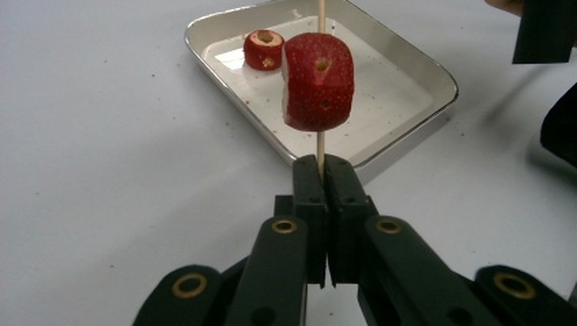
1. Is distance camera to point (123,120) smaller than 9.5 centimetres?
no
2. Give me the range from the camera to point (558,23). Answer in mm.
144 millimetres
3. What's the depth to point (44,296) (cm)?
10.9 centimetres
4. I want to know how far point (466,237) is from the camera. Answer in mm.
155 millimetres
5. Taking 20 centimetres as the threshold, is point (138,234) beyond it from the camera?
no
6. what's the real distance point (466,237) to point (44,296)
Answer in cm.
19.2 centimetres
